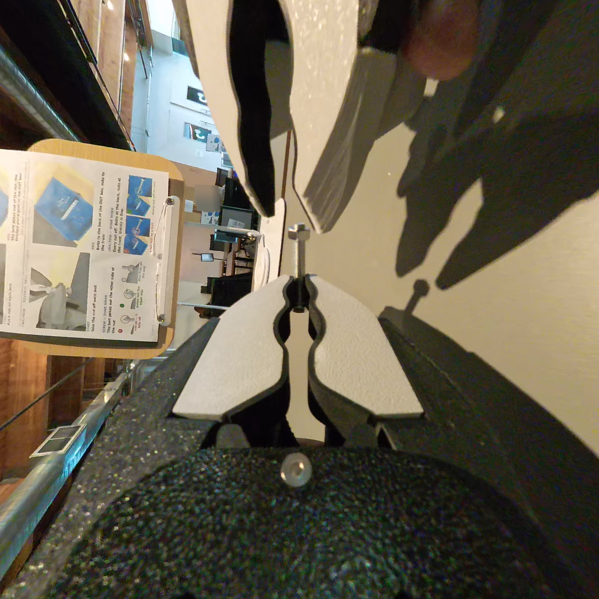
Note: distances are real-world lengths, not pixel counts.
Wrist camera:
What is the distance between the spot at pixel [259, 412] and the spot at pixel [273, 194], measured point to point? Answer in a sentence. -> The straight-line distance between the spot at pixel [259, 412] and the spot at pixel [273, 194] is 3.7 in.
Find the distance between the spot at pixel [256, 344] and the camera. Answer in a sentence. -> Along the camera's viewing axis, the spot at pixel [256, 344] is 3.3 in out.
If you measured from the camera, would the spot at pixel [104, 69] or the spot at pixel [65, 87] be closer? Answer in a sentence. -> Between the spot at pixel [104, 69] and the spot at pixel [65, 87], the lens is nearest to the spot at pixel [65, 87].
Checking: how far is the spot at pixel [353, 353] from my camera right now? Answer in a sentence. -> Measured from the camera, the spot at pixel [353, 353] is 3.2 in away.
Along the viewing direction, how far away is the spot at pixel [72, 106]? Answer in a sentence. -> Seen from the camera, the spot at pixel [72, 106] lies at a depth of 120.9 in.
